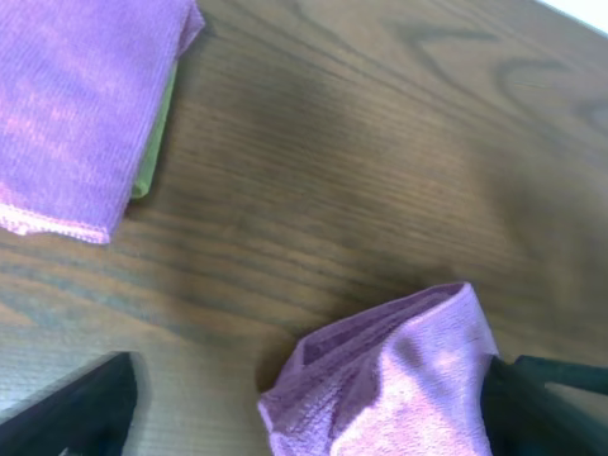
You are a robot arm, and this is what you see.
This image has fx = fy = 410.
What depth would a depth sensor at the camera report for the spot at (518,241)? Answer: Roughly 0.329 metres.
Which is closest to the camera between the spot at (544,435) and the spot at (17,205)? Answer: The spot at (544,435), I think.
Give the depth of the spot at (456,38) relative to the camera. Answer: I'd estimate 0.346 metres.
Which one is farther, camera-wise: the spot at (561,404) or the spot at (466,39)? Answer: It's the spot at (466,39).
